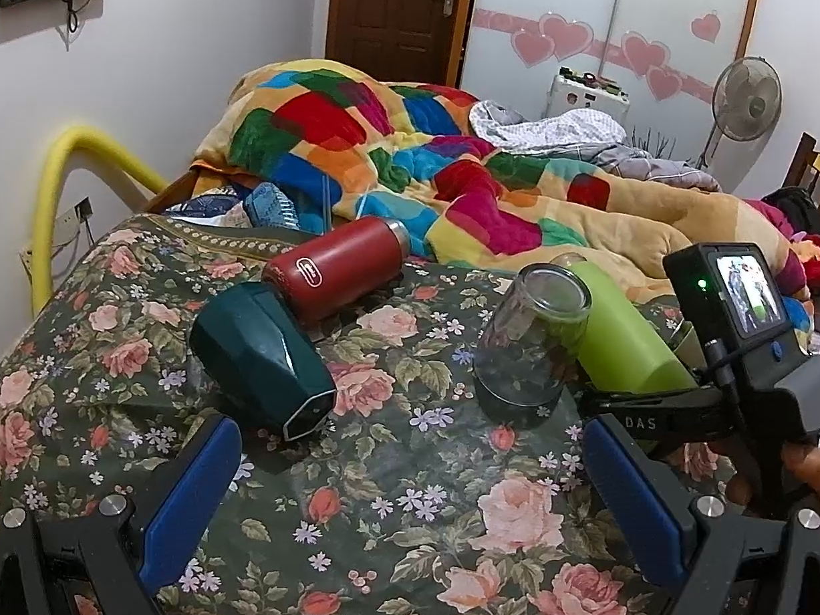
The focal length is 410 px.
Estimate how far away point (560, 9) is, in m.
1.588
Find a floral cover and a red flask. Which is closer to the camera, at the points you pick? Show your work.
Floral cover: pixel (385, 540), depth ≈ 20.9 cm
Red flask: pixel (338, 273), depth ≈ 30.8 cm
Depths: 20.9 < 30.8
Answer: floral cover
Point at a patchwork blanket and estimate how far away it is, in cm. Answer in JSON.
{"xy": [412, 152], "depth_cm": 83.6}
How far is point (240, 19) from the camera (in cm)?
151.4
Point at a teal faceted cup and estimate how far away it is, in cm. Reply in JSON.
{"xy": [264, 363], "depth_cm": 22.3}
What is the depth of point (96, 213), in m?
1.047
